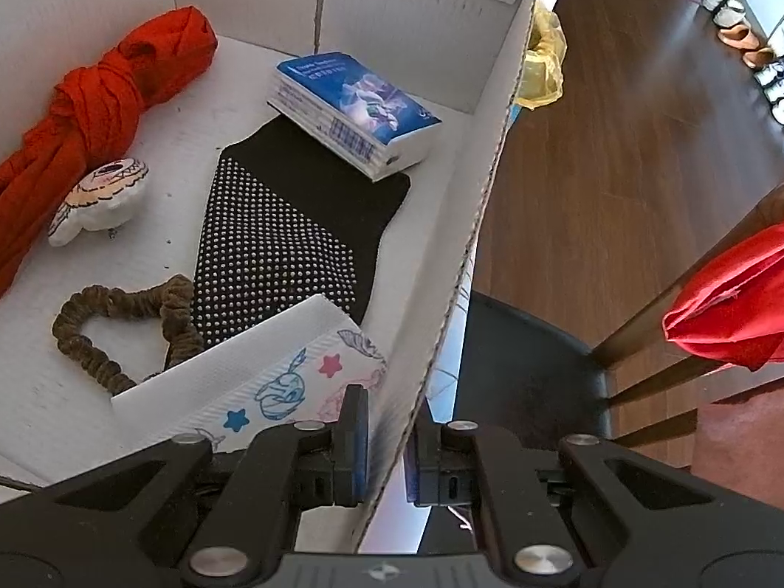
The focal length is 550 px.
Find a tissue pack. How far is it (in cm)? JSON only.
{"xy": [270, 373], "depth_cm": 17.8}
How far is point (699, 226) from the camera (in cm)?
128.1
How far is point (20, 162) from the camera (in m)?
0.205
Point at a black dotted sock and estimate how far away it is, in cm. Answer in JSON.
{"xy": [277, 233], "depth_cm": 23.8}
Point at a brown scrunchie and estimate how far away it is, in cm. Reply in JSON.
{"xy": [122, 322], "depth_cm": 21.7}
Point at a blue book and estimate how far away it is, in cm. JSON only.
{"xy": [359, 111], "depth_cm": 24.0}
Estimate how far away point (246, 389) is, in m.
0.174
